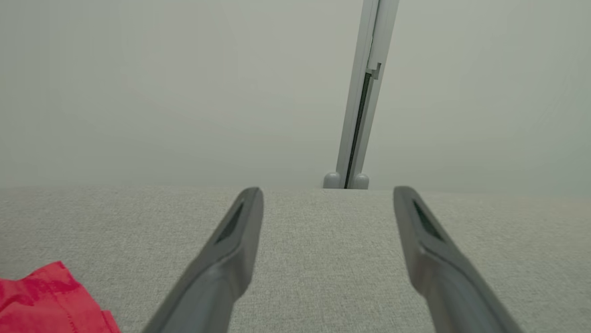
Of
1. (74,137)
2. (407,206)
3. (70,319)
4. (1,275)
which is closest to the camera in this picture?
(407,206)

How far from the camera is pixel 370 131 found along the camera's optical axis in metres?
0.752

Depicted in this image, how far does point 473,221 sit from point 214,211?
31.0 centimetres

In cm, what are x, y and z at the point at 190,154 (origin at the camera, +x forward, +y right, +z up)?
(73.8, -22.2, 2.5)

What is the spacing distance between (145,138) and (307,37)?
38.9 cm

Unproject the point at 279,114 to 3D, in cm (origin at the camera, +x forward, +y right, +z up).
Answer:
(71.5, -3.4, 11.0)

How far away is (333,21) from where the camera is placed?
642 mm

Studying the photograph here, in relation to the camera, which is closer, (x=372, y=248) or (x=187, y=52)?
(x=372, y=248)

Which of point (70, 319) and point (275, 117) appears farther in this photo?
point (275, 117)

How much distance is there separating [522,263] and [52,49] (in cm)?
79.7

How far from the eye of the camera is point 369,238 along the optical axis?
1.103 feet

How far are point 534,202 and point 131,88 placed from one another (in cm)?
74.1

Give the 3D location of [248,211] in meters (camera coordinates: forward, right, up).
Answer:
(0.094, -0.013, -0.013)

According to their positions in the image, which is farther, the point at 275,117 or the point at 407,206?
the point at 275,117

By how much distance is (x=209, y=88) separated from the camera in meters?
0.680

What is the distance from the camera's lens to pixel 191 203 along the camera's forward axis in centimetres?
39.2

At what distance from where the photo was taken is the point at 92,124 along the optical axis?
0.693 meters

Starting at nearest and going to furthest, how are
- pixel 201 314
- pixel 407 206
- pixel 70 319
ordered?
1. pixel 201 314
2. pixel 407 206
3. pixel 70 319

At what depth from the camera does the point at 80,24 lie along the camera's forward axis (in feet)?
2.018

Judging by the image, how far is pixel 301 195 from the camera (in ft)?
1.434

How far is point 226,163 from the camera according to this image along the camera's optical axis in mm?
755

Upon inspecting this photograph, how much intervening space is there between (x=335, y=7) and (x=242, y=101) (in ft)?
0.856

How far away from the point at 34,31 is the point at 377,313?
720 mm
